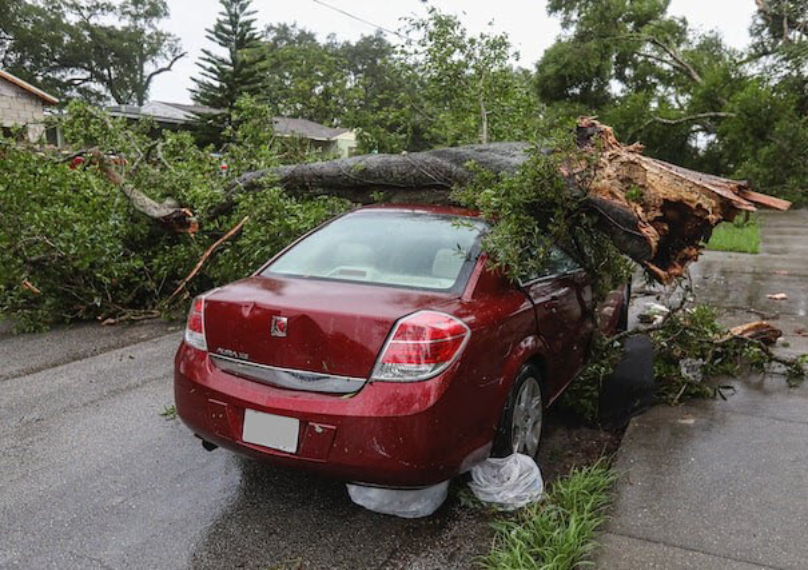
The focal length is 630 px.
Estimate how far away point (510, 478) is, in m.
2.916
